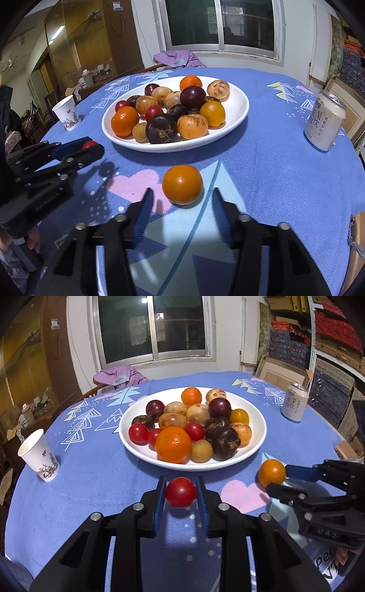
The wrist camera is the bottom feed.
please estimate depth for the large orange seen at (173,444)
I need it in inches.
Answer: 6.4 in from the camera.
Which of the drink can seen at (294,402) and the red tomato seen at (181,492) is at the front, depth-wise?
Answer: That would be the red tomato.
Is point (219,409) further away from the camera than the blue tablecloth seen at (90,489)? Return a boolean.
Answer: true
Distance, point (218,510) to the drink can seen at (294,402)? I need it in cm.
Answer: roughly 33.1 cm
